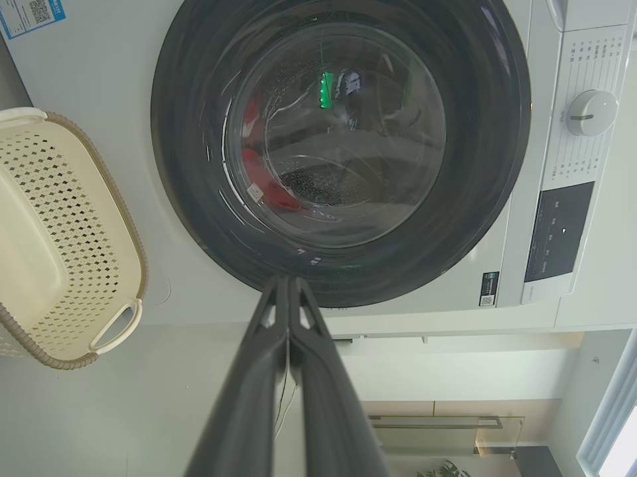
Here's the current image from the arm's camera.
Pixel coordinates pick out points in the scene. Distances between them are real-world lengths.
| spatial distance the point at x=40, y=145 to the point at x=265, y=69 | 30.7 cm |
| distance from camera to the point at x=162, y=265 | 53.2 cm |
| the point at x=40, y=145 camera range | 38.0 cm |
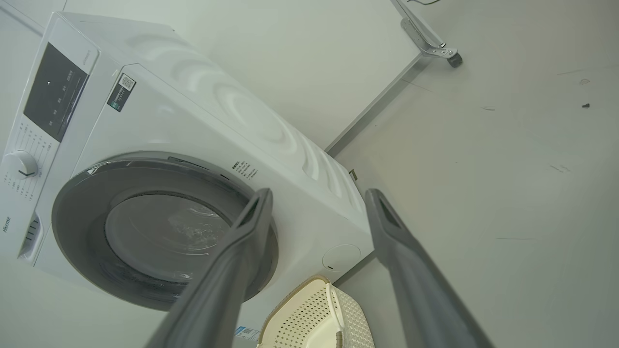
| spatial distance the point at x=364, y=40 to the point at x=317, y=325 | 102.2 cm |
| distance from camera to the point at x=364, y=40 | 91.6 cm |
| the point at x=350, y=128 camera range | 116.7 cm |
